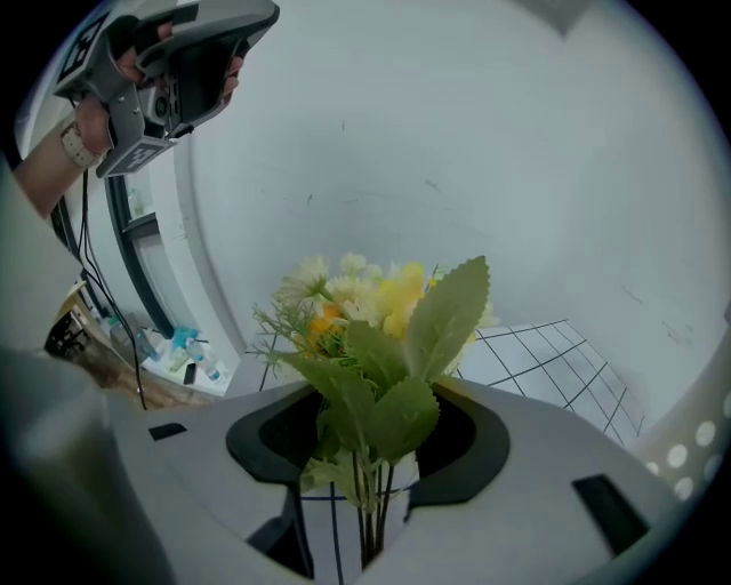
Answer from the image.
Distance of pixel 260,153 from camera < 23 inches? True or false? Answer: True.
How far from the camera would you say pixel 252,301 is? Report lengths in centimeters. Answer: 42.9
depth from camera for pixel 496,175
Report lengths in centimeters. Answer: 27.9
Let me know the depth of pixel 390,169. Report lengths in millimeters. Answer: 286
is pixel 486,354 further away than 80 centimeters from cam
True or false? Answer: False.
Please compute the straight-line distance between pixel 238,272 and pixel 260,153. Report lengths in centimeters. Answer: 28.7
